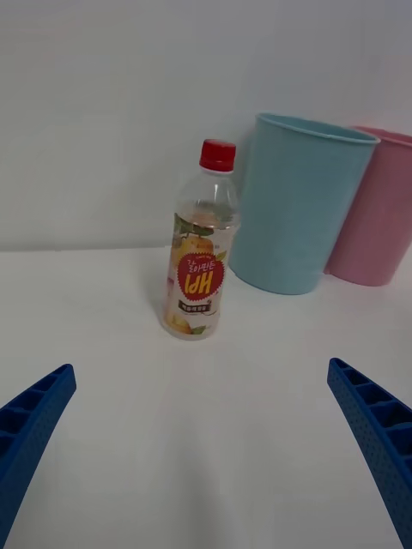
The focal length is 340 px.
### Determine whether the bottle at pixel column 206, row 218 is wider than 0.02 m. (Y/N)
Y

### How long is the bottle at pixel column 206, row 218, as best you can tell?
It measures roughly 0.209 m.

